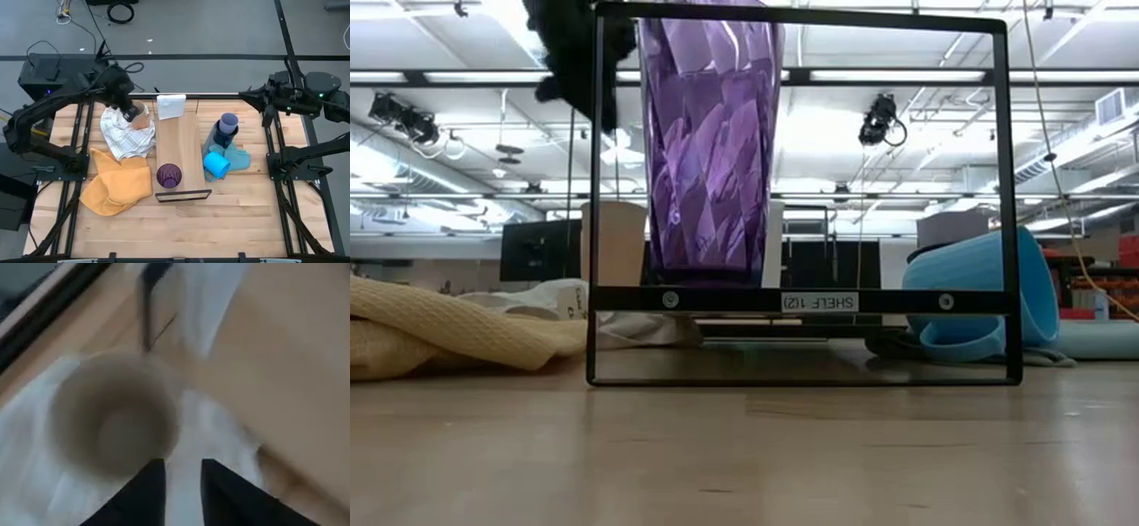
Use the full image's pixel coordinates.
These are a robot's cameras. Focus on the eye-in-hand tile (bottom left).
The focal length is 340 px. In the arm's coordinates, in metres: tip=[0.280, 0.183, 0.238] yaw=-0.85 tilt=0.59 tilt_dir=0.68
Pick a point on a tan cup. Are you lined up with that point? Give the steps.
Tan cup: pixel (113, 426)
Going straight down, the gripper lands at: (163, 494)
Error right in the picture ≈ -0.049 m
Error up in the picture ≈ 0.068 m
Picture right, in the arm's axes = (cos(yaw), sin(yaw)) = (cos(-0.85), sin(-0.85)) = (0.660, -0.751)
Picture up, in the arm's axes = (-sin(yaw), cos(yaw)) = (0.751, 0.660)
Move = error right × picture right + error up × picture up = -0.049 × (0.660, -0.751) + 0.068 × (0.751, 0.660) = (0.019, 0.082) m
Target = tip + move = (0.280, 0.183) + (0.019, 0.082) = (0.299, 0.265) m
Distance to move = √(0.019² + 0.082²) = 0.084 m
Lined up (within 0.02 m)? 0.084 ≥ 0.02, so no
